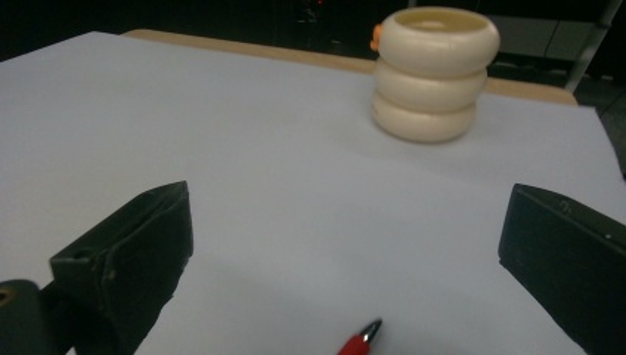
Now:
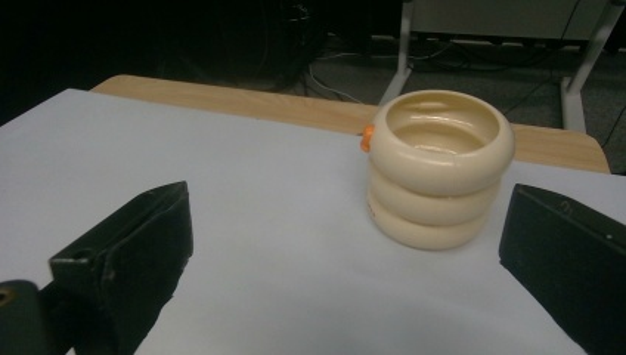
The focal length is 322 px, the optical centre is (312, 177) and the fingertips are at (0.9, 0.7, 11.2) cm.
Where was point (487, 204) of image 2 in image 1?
[475, 95]
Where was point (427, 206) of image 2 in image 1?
[425, 89]
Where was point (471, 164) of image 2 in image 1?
[463, 46]
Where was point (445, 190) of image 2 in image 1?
[440, 67]
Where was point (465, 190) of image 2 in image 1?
[458, 71]
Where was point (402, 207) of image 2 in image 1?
[403, 94]
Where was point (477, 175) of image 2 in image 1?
[467, 55]
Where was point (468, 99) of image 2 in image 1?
[461, 15]
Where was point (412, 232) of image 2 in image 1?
[412, 123]
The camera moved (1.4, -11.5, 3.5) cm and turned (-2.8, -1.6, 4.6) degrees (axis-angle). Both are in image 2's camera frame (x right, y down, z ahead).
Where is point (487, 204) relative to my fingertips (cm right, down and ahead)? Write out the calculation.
Same point in image 1: (475, 95)
Lens distortion: small
Corrected for the turn = (475, 95) rotated by (2.8, 1.6, -4.6) degrees = (481, 63)
Shift in y = 63 - 204 = -141 px
Pixels from centre = 63 - 177 = -114 px
Depth = (focal length * move down - pixels from centre * move ahead) / shift = (322 * (-11.5) - (-114) * 3.5) / (-141) = (-3703 - (-399)) / (-141) = -3304 / (-141) = 23.4 cm
Right of the camera = (x - centre x) * depth / focal length = (487 - 312) * 23.4 / 322 = 12.7 cm
Down from the camera = (y - centre y) * depth / focal length = (204 - 177) * 23.4 / 322 = 2.0 cm
Offset = (right, down, depth) - fingertips = (12.7, 2.0, 23.4) - (0.9, 0.7, 11.2) = (11.8, 1.3, 12.2) cm
Between the fingers? no
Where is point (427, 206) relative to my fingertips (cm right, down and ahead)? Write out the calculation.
Same point in image 1: (425, 89)
Lens distortion: small
Corrected for the turn = (425, 89) rotated by (2.8, 1.6, -4.6) degrees = (429, 61)
Shift in y = 61 - 206 = -145 px
Pixels from centre = 61 - 177 = -116 px
Depth = (focal length * move down - pixels from centre * move ahead) / shift = (322 * (-11.5) - (-116) * 3.5) / (-145) = (-3703 - (-406)) / (-145) = -3297 / (-145) = 22.7 cm
Right of the camera = (x - centre x) * depth / focal length = (427 - 312) * 22.7 / 322 = 8.1 cm
Down from the camera = (y - centre y) * depth / focal length = (206 - 177) * 22.7 / 322 = 2.0 cm
Offset = (right, down, depth) - fingertips = (8.1, 2.0, 22.7) - (0.9, 0.7, 11.2) = (7.2, 1.3, 11.5) cm
Between the fingers? no
